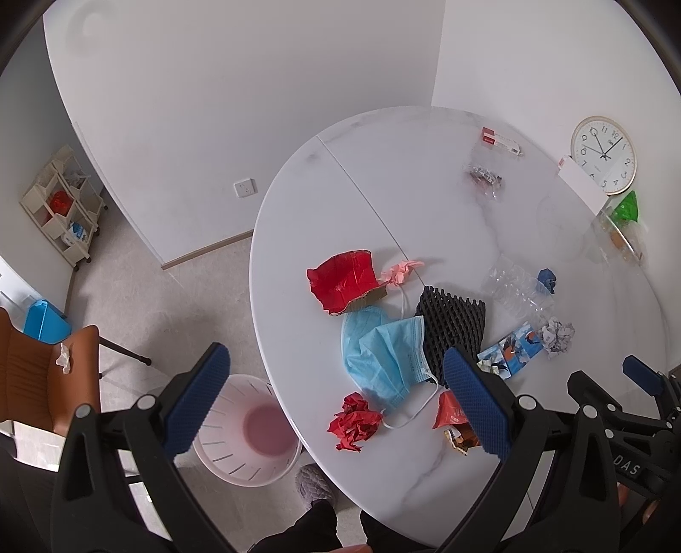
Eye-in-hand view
**Question:** Report the depth value at pixel (228, 203).
**Answer:** The camera is 1.146 m from pixel (228, 203).

**Question:** need distance pixel (227, 182) to pixel (273, 149)
**Answer:** That's roughly 0.257 m.

**Question:** Check: pixel (230, 240) nearer than 0.6 m to camera?
**Answer:** No.

**Question:** Depth reading at pixel (405, 343)?
**Answer:** That's 0.254 m.

**Question:** Guess how far pixel (252, 152) is from the lens.
**Answer:** 0.977 m from the camera.

**Question:** Can you tell if pixel (273, 149) is more than 2 m away from the camera?
**Answer:** No.

**Question:** Quick one: depth of pixel (227, 182)?
**Answer:** Around 1.049 m.

**Question:** How far do you reckon pixel (405, 343) is from pixel (230, 240)?
**Answer:** That's roughly 1.282 m.

